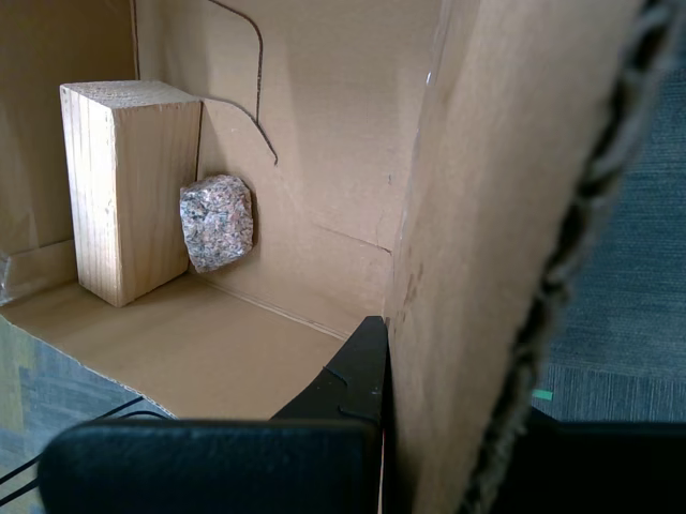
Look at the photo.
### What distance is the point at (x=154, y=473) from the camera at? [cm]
~3.6 centimeters.

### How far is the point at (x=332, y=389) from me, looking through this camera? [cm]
~6.6 centimeters.

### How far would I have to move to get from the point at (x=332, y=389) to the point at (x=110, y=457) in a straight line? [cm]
~3.6 centimeters.

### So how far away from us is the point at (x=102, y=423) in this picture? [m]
~0.034 meters.

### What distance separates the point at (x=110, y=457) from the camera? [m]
~0.035 meters.

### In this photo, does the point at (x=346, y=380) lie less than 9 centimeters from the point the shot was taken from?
Yes.

